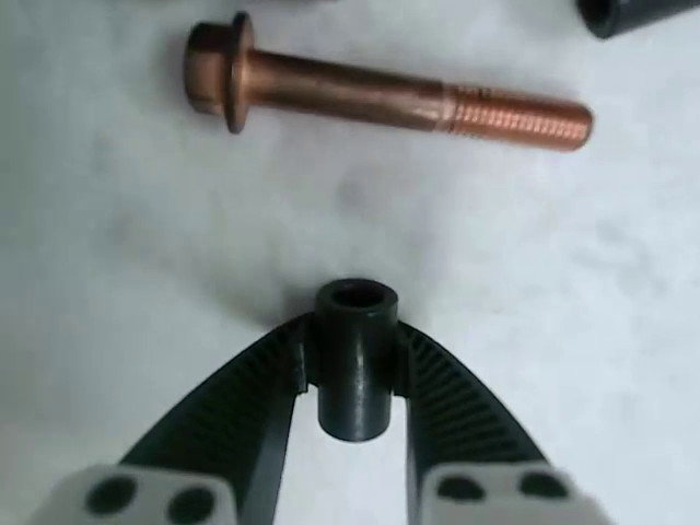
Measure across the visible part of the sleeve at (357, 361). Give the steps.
True size ≈ 4.5 cm
Endpoints: (357, 279), (357, 441)
Size in pixels = 441 - 279 = 162 px
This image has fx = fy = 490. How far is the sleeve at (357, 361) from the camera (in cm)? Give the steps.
Distance from the camera = focal length · true size / size in pixels = 490 · 4.5 / 162 = 13.6 cm
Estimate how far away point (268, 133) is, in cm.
12.9
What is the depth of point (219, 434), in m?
0.091
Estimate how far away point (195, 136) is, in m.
0.129
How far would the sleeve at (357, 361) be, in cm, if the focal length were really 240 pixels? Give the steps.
Distance from the camera = focal length · true size / size in pixels = 240 · 4.5 / 162 = 6.7 cm
